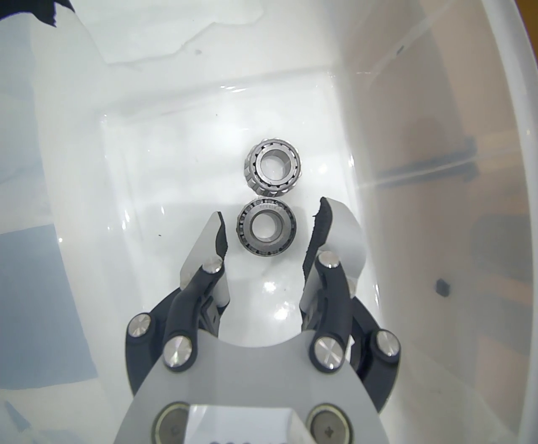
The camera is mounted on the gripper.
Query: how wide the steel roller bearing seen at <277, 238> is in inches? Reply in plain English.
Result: Measured across, the steel roller bearing seen at <277, 238> comes to 1.5in.
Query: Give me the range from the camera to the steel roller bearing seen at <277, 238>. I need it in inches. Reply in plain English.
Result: The camera depth at the steel roller bearing seen at <277, 238> is 5.0in.
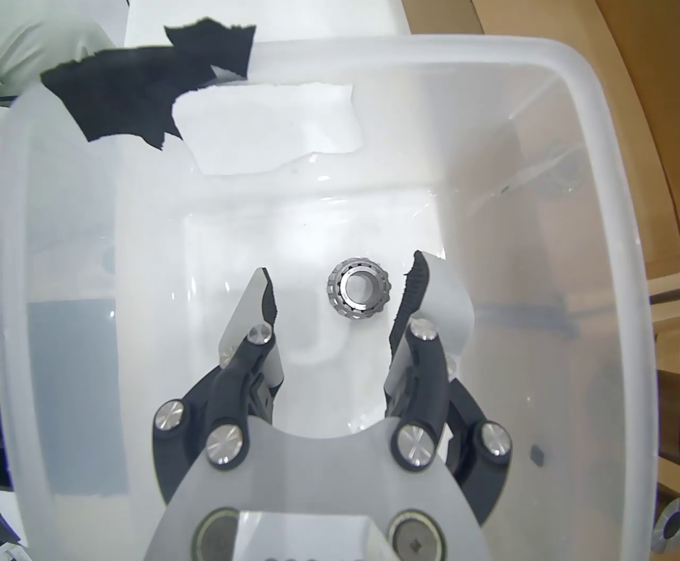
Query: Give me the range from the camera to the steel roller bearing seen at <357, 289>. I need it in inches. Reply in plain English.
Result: The camera depth at the steel roller bearing seen at <357, 289> is 6.4in.
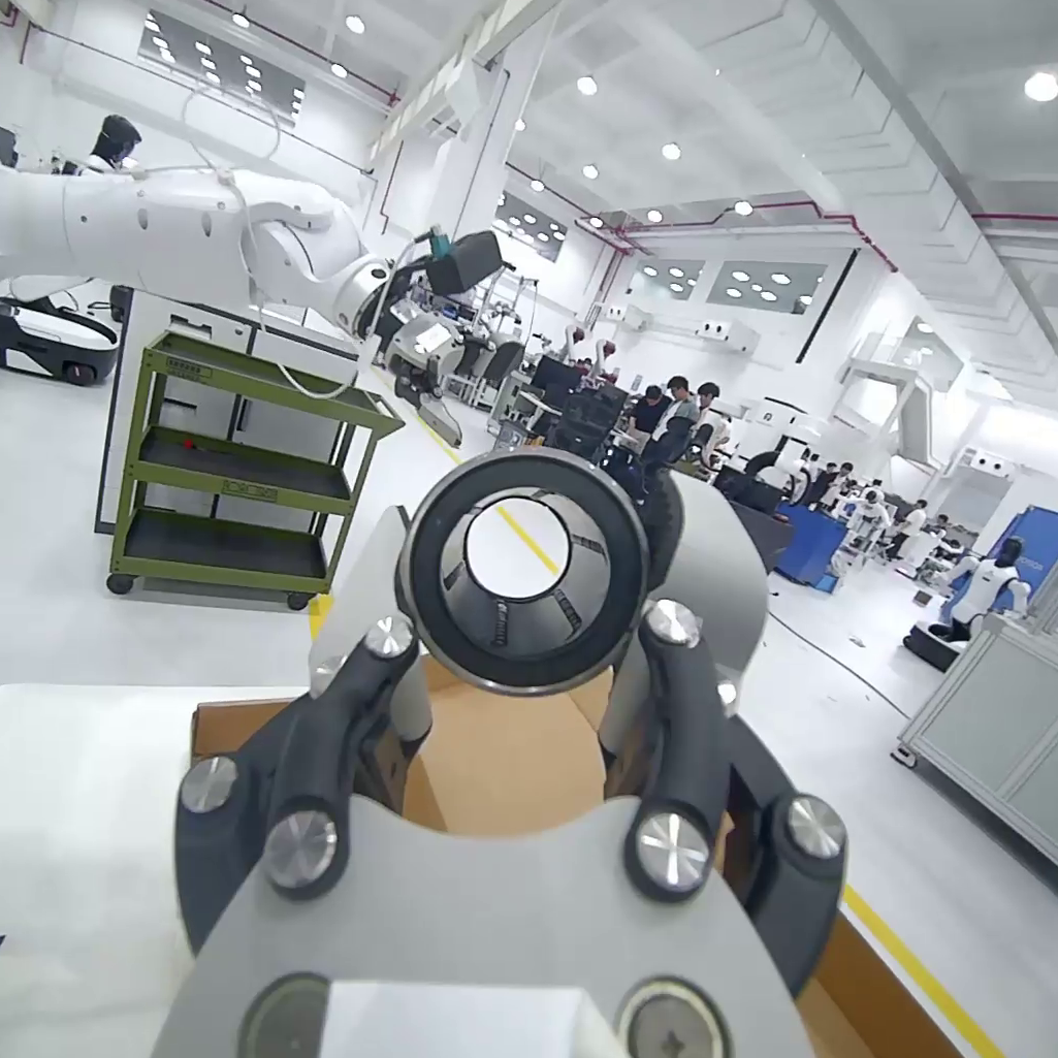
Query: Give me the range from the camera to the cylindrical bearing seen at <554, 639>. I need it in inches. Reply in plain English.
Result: The camera depth at the cylindrical bearing seen at <554, 639> is 4.2in.
